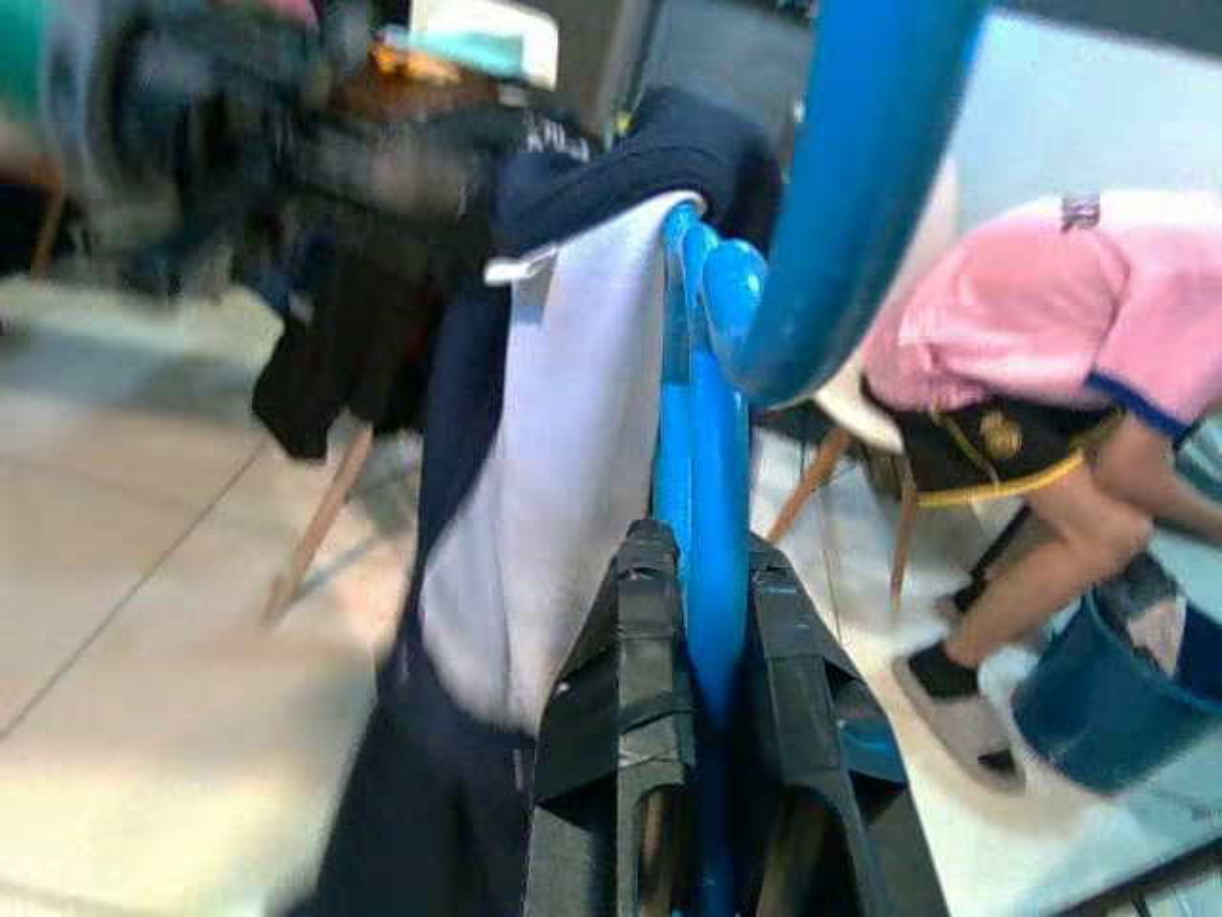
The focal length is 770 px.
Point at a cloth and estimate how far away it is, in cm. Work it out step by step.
Pixel: (1079, 300)
Opposite edges: (1043, 199), (1043, 402)
Size in the image = 402 - 199 = 203 px
Actual size ~ 27.4 cm
Depth = focal length * actual size / size in the image = 770 * 27.4 / 203 = 103.9 cm
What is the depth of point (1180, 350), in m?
0.921
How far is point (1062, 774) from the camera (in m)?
1.104
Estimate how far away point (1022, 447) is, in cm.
103.1
